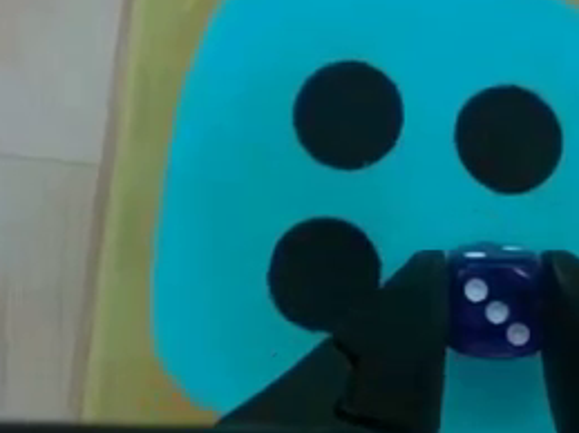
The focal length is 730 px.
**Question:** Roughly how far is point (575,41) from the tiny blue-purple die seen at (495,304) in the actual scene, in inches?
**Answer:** 1.8 in

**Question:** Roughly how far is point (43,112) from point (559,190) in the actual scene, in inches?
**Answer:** 5.7 in

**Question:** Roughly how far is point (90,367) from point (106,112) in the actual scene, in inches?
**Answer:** 2.6 in

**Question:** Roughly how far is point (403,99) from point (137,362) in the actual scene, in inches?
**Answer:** 4.6 in

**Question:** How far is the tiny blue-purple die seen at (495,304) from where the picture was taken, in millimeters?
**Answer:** 104 mm

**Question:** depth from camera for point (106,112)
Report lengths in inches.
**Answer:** 8.0 in

